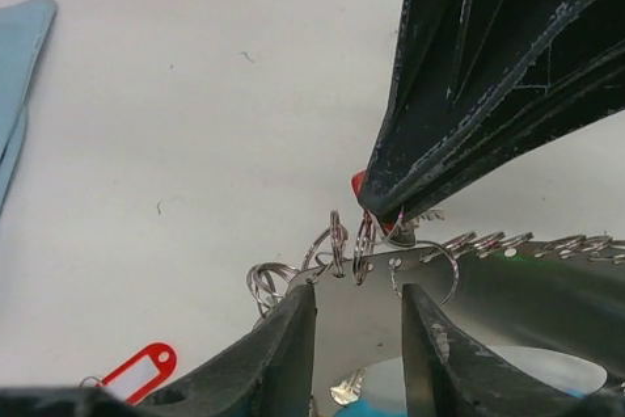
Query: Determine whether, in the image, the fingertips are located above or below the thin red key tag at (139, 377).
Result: The fingertips appear above the thin red key tag at (139, 377) in the image.
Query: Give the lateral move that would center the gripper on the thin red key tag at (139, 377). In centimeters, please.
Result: Around 11.6 centimeters to the left.
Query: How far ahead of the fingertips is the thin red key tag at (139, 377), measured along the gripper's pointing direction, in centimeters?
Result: 3.1 centimeters from the fingertips.
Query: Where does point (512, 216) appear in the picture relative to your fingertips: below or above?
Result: In the picture, point (512, 216) is above the fingertips.
